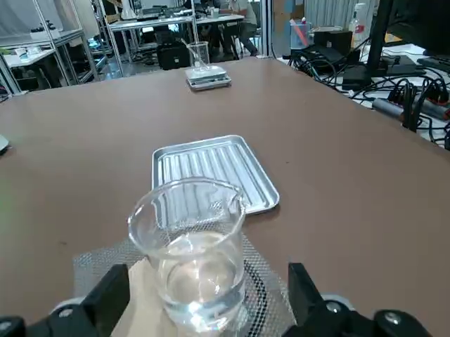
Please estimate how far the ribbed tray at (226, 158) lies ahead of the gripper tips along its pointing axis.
approx. 39.8 centimeters

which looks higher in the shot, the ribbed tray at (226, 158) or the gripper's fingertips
the ribbed tray at (226, 158)

